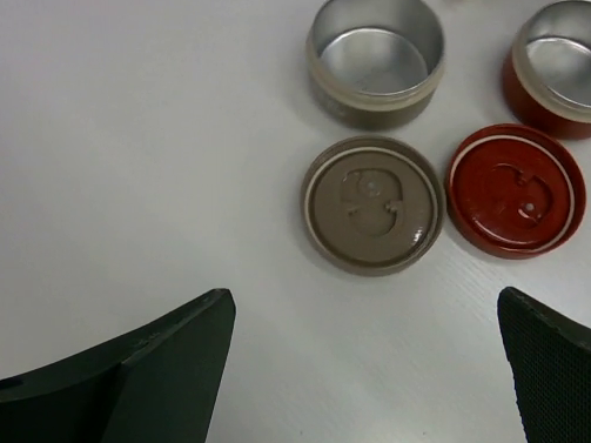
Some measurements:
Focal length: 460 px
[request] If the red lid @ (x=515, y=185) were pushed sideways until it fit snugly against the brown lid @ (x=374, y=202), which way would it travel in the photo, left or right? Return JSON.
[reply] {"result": "left"}
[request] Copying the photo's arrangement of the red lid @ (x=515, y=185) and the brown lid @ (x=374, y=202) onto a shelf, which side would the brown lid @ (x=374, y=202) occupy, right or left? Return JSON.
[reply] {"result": "left"}
